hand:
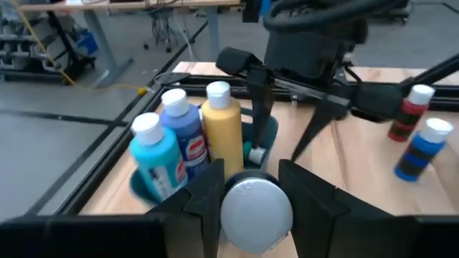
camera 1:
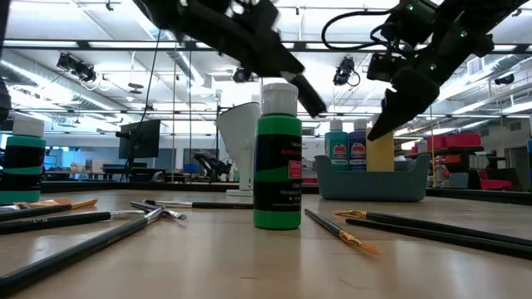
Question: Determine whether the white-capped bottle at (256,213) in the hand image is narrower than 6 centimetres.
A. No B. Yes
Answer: B

